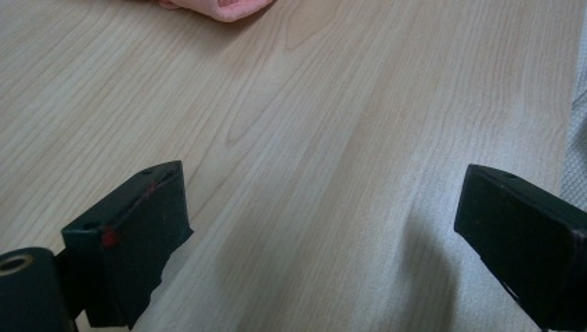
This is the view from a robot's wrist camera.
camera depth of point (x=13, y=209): 5.0 inches
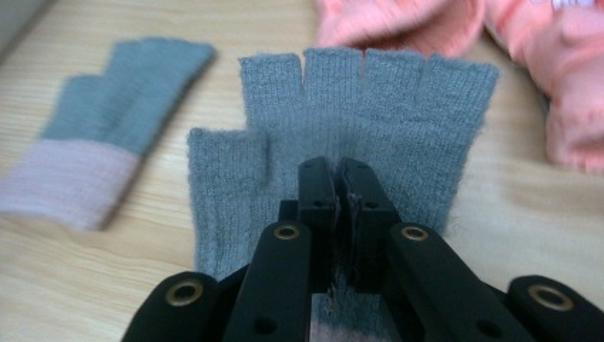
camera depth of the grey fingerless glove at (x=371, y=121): 3.8 inches
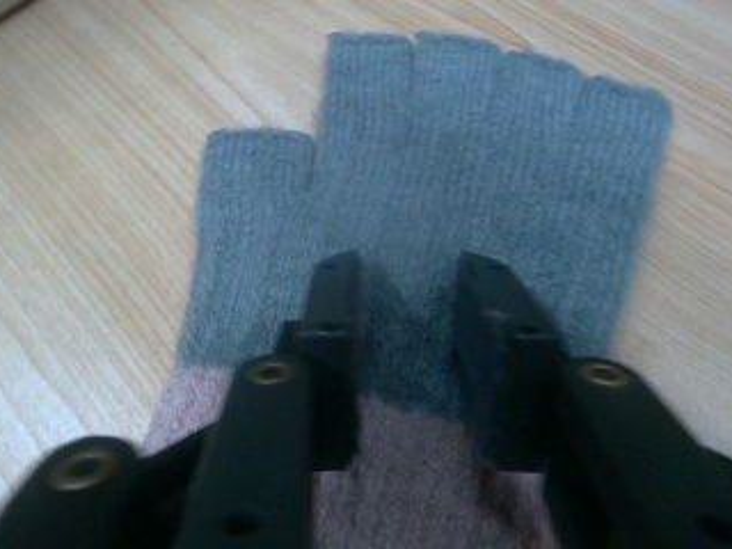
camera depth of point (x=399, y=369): 3.7 inches
